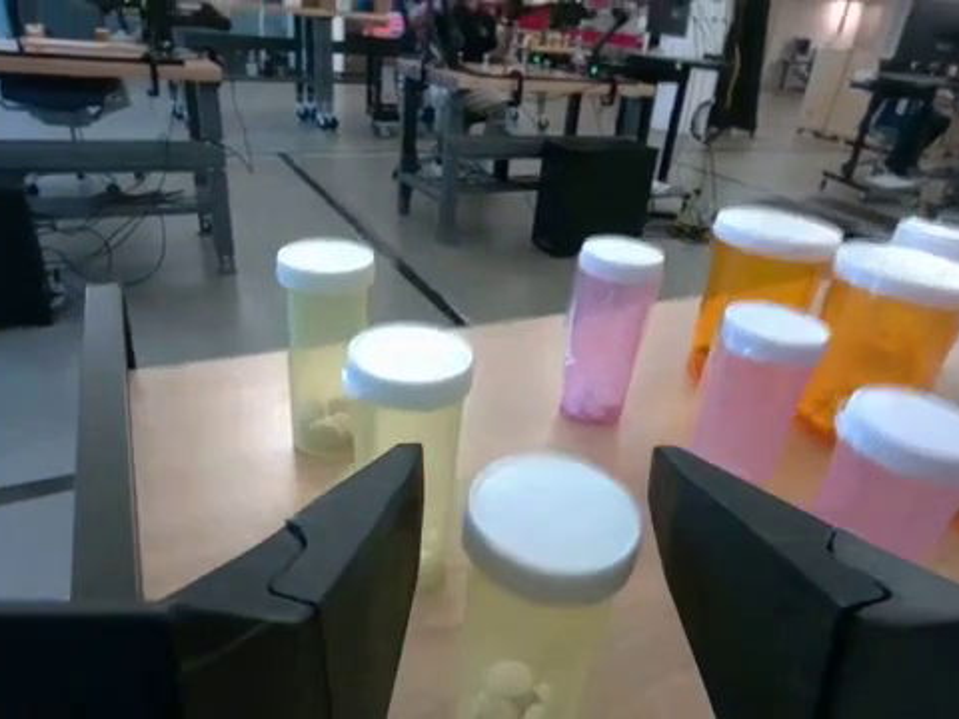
farther of the bottle at pixel (620,262) and the white cap at pixel (554,518): The bottle.
breadth of the white cap at pixel (554,518): 3 centimetres.
